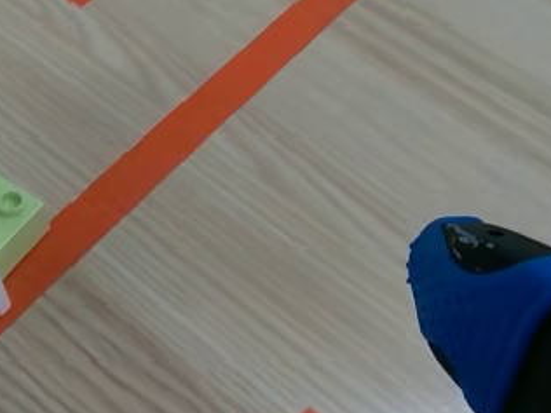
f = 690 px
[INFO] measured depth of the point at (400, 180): 281 mm
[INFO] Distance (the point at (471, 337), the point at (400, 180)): 187 mm
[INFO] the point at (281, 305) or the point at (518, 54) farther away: the point at (518, 54)
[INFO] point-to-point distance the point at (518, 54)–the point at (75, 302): 224 mm
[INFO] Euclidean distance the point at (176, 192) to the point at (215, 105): 45 mm
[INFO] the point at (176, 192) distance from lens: 264 mm
